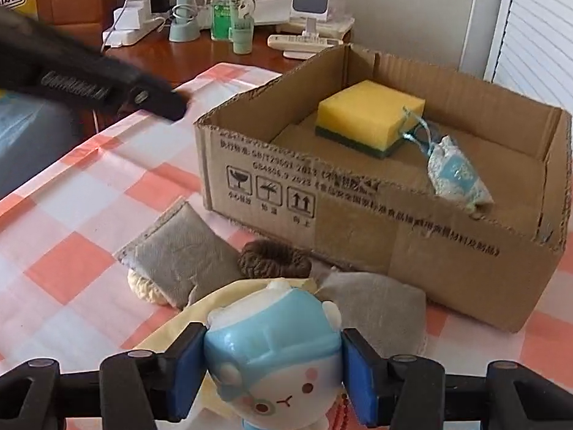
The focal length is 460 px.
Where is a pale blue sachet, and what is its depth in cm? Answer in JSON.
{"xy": [458, 175], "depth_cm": 32.8}
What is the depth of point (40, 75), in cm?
13.7
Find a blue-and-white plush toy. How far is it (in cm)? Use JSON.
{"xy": [278, 362], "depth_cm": 11.8}
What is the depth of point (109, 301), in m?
0.28
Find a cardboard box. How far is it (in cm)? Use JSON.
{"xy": [351, 221], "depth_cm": 27.9}
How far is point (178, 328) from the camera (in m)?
0.24
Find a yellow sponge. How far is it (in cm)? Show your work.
Position in the image: (367, 117)
Edges: (325, 99), (408, 131)
Size in the image = √((408 - 325)² + (131 - 99)²) = 89 px
True size ≈ 7.8 cm
Depth = focal length × true size / size in the image = 460 × 7.8 / 89 = 40.3 cm
